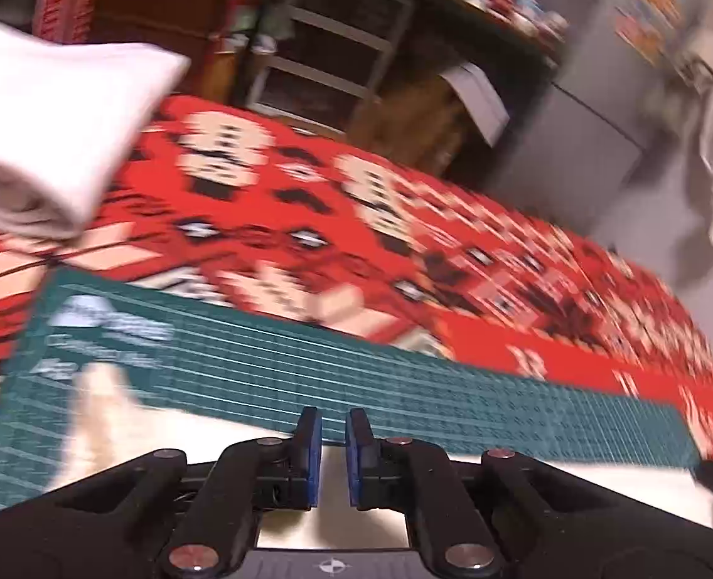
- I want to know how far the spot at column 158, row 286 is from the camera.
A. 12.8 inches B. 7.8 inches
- B
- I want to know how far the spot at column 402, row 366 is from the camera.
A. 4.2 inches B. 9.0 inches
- B
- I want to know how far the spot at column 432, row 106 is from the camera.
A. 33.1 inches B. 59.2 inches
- B
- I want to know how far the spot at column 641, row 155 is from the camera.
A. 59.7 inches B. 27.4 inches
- A
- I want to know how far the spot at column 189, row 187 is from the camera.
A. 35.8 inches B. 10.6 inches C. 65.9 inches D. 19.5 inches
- B
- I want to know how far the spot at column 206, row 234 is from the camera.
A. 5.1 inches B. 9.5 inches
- B
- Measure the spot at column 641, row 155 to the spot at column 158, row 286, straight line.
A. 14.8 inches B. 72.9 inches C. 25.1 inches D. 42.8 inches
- B
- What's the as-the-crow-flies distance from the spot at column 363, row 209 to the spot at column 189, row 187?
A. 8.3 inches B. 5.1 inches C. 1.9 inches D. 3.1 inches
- B
